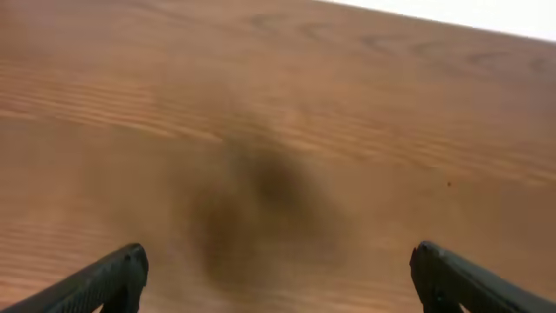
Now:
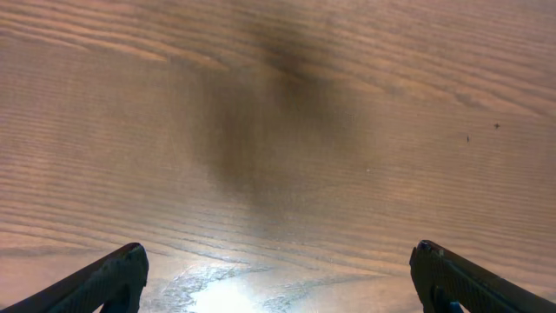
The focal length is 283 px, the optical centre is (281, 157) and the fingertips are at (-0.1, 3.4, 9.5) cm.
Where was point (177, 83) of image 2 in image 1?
[182, 153]
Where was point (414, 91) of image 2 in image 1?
[378, 158]
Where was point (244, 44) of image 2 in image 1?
[237, 124]
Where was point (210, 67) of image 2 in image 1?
[209, 141]
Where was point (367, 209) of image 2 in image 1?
[352, 258]
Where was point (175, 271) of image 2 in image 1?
out of view
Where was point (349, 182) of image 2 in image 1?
[332, 232]
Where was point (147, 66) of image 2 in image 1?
[158, 140]
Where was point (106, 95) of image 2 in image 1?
[122, 161]
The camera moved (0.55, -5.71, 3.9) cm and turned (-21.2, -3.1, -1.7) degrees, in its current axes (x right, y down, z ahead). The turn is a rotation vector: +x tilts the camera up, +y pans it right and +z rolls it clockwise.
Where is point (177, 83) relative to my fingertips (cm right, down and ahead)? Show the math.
In image 1: (182, 153)
Lens distortion: small
Corrected for the turn = (182, 153) rotated by (21.2, 3.1, 1.7) degrees = (194, 41)
Shift in y = 41 - 83 = -42 px
Pixels from centre = 41 - 157 = -116 px
Depth = (focal length × move down - pixels from centre × move ahead) / shift = (283 × (-5.71) - (-116) × 3.9) / (-42) = (-1615.93 - (-452.4)) / (-42) = -1163.53 / (-42) = 27.7 cm
Right of the camera = (x - centre x) × depth / focal length = (177 - 281) × 27.7 / 283 = -10.2 cm
Down from the camera = (y - centre y) × depth / focal length = (83 - 157) × 27.7 / 283 = -7.2 cm
From the fingertips = (right, down, depth) - fingertips = (-10.2, -7.2, 27.7) - (-0.1, 3.4, 9.5) = (-10.1, -10.6, 18.2) cm
Between the fingers? no
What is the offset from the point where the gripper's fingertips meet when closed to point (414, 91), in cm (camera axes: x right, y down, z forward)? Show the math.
In image 1: (378, 158)
Lens distortion: small
Corrected for the turn = (378, 158) rotated by (21.2, 3.1, 1.7) degrees = (405, 51)
Shift in y = 51 - 91 = -40 px
Pixels from centre = 51 - 157 = -106 px
Depth = (focal length × move down - pixels from centre × move ahead) / shift = (283 × (-5.71) - (-106) × 3.9) / (-40) = (-1615.93 - (-413.4)) / (-40) = -1202.53 / (-40) = 30.1 cm
Right of the camera ≈ 14.4 cm
Down from the camera ≈ -7.0 cm
From the fingertips = (right, down, depth) - fingertips = (14.4, -7.0, 30.1) - (-0.1, 3.4, 9.5) = (14.5, -10.4, 20.6) cm
Between the fingers? no
